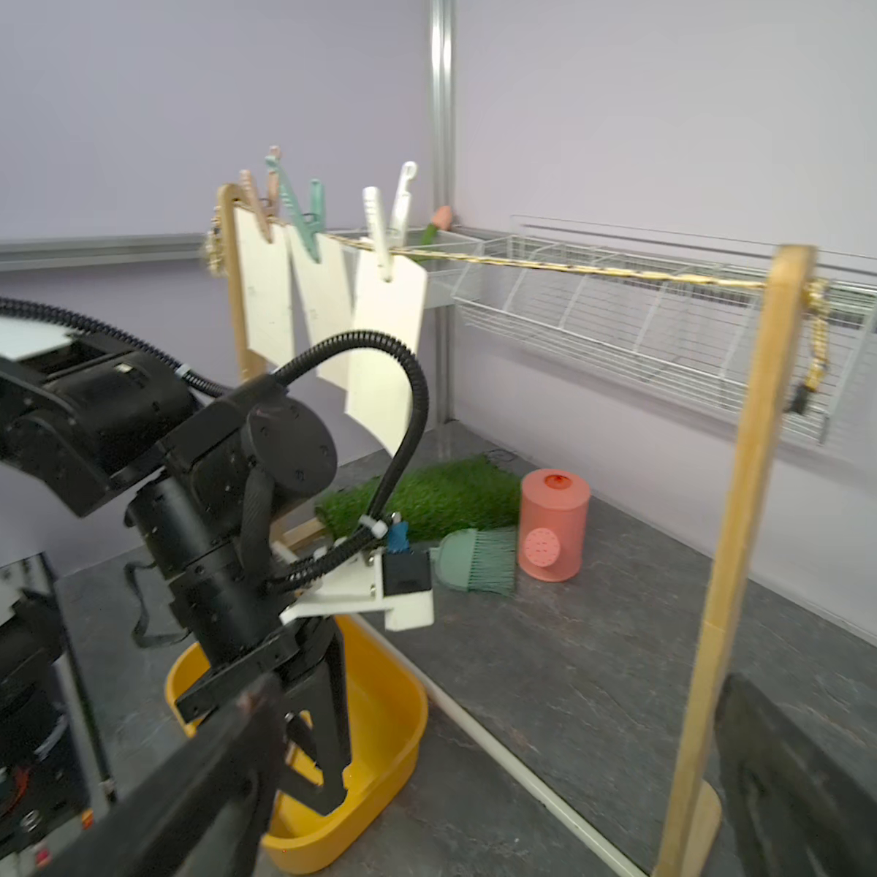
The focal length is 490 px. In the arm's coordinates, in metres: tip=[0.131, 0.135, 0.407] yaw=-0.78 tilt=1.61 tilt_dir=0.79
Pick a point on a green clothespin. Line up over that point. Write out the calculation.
Green clothespin: at (308, 224)
Where the gripper would land: below the picture
Offset right in the picture ~ -0.161 m
Offset up in the picture ~ 0.374 m
Picture right, in the arm's axes = (cos(yaw), sin(yaw)) = (cos(-0.78), sin(-0.78)) = (0.711, -0.703)
Picture up, in the arm's axes = (-sin(yaw), cos(yaw)) = (0.703, 0.711)
Move = offset right * picture right + offset up * picture up = -0.161 * (0.711, -0.703) + 0.374 * (0.703, 0.711) = (0.148, 0.379) m
New position = tip + move = (0.131, 0.135) + (0.148, 0.379) = (0.279, 0.514) m
Length of the move = sqrt(0.148**2 + 0.379**2) = 0.407 m
Lined up to begin with (within 0.02 m)? 0.407 >= 0.02, so no
